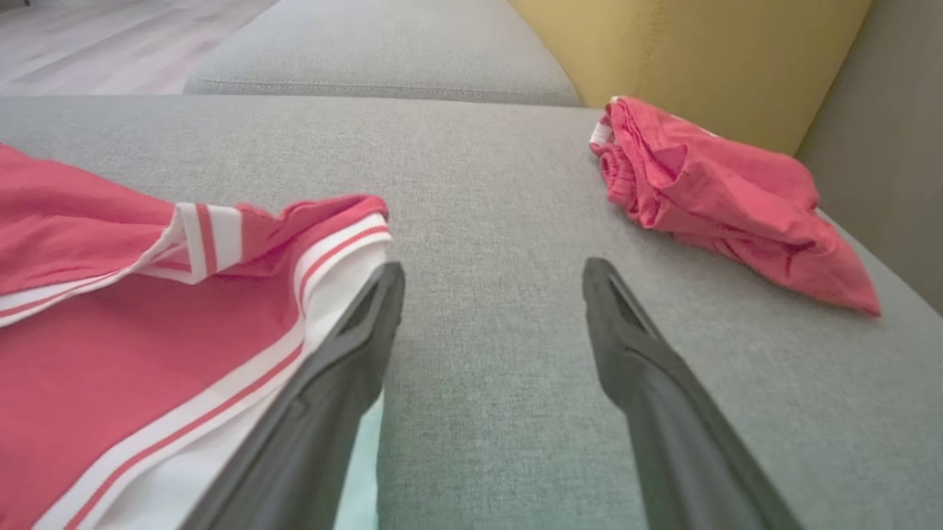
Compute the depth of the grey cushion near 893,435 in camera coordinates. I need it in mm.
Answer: 184 millimetres.
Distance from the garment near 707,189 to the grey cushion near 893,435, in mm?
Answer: 132 millimetres.
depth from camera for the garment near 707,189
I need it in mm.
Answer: 231 millimetres.
